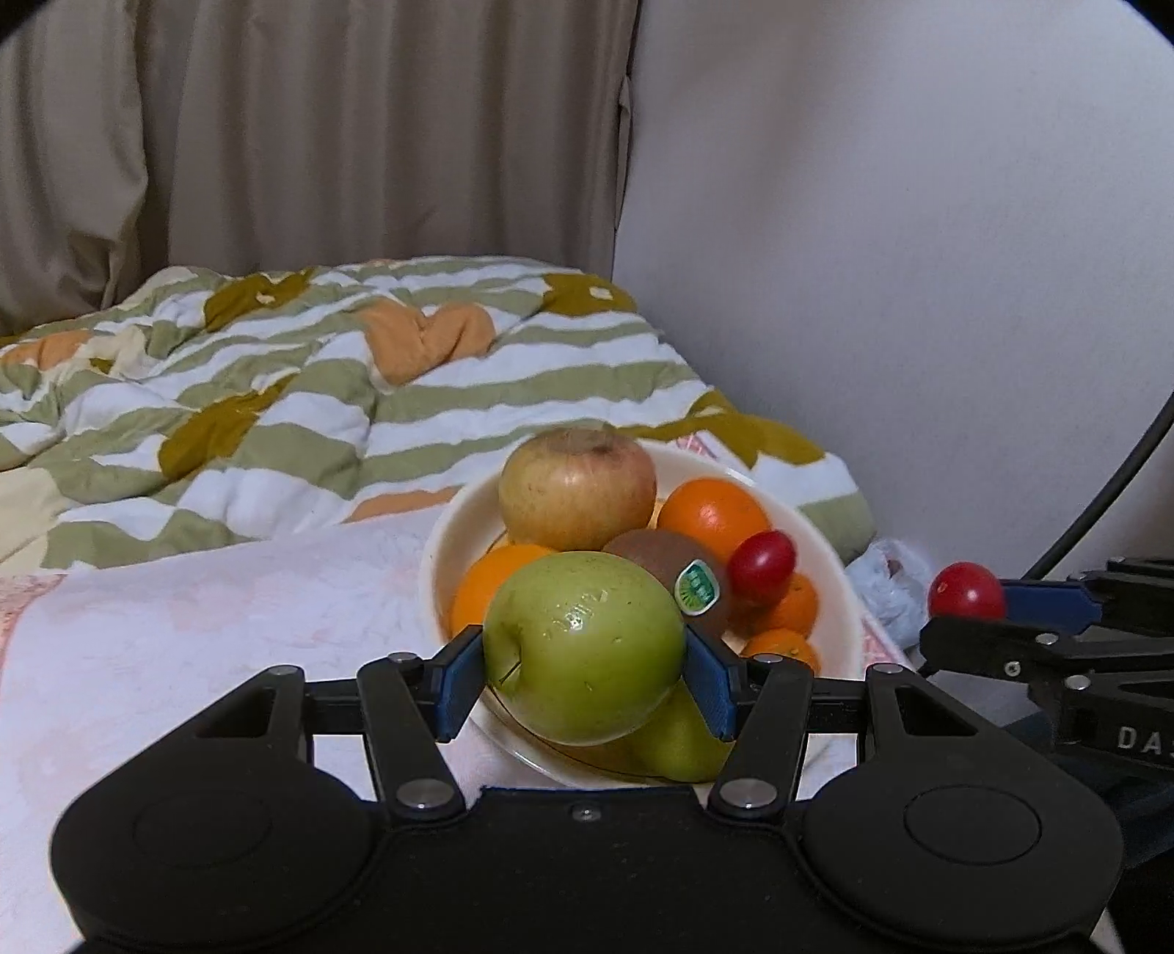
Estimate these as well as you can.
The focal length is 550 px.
**Question:** Can you confirm whether the green apple at 585,637 is wider than 30 mm?
**Answer:** yes

**Question:** So to get the white bowl at 470,525 to the green apple at 585,637, are we moving it closer to the camera or farther from the camera?
**Answer:** closer

